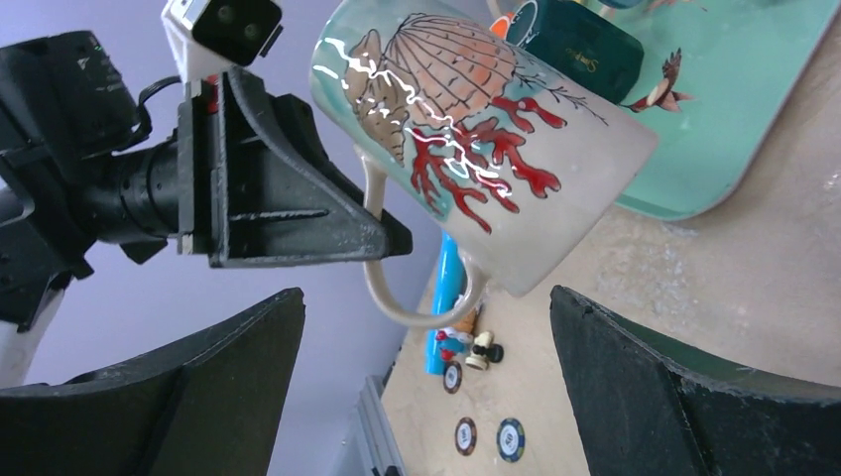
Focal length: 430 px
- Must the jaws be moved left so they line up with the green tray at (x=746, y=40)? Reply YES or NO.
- NO
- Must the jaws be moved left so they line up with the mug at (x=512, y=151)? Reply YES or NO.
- NO
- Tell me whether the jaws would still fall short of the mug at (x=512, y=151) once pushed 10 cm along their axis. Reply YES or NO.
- NO
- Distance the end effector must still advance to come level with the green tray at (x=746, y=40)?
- 23.9 cm in the pointing direction.
